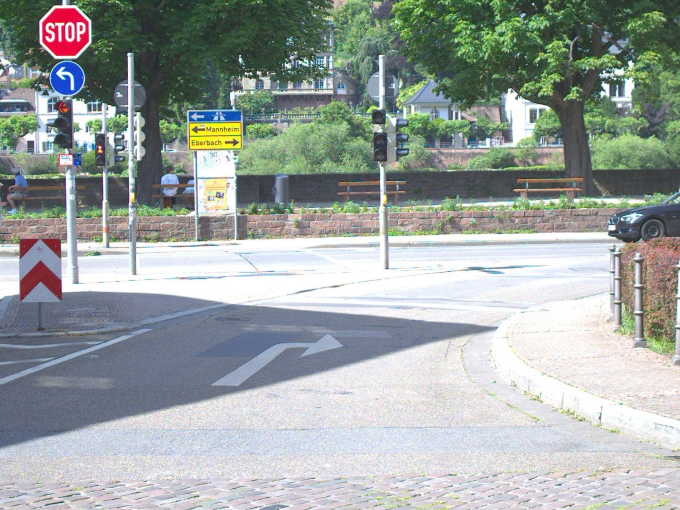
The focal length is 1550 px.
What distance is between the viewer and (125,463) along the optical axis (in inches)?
379

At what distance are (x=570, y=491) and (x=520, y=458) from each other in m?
1.10

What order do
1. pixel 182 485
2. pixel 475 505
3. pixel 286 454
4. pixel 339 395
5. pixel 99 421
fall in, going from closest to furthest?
1. pixel 475 505
2. pixel 182 485
3. pixel 286 454
4. pixel 99 421
5. pixel 339 395

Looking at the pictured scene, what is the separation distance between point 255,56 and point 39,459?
1449 inches

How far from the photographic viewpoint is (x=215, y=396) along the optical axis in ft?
42.8

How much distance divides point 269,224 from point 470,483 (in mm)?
34162

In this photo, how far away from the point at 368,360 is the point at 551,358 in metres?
2.16

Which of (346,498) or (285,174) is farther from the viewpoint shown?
(285,174)

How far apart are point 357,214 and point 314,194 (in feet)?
31.0

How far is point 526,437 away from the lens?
10.6m

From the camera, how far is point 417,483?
348 inches

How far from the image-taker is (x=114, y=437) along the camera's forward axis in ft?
35.2

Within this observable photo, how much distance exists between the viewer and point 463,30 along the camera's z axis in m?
53.2

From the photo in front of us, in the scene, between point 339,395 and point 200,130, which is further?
point 200,130

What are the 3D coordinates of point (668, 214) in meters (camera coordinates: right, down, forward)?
(8.13, -1.00, 38.67)

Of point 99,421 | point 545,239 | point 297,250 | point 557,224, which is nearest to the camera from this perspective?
point 99,421

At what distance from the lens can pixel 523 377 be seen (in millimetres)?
14073

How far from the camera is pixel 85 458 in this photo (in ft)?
32.5

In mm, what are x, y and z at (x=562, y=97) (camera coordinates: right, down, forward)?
(7109, -5007, 49726)

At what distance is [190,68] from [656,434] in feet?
133

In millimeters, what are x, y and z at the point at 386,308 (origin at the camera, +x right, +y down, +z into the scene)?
(670, 762, 22252)

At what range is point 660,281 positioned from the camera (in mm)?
15073

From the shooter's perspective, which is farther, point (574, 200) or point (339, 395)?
point (574, 200)
